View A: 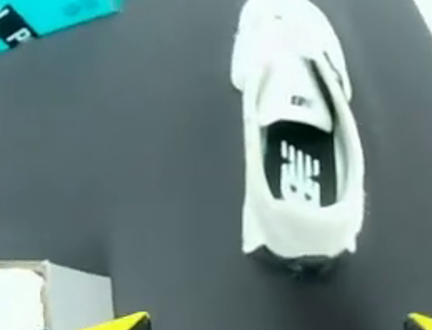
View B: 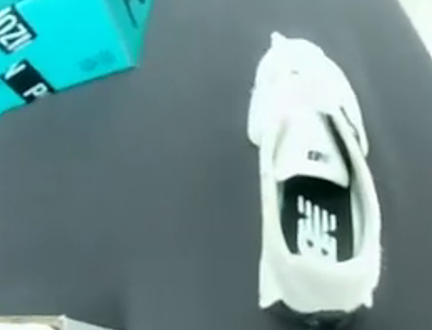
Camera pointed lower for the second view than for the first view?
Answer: No.
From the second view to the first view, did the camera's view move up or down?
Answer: Down.
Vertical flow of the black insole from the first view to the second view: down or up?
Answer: Down.
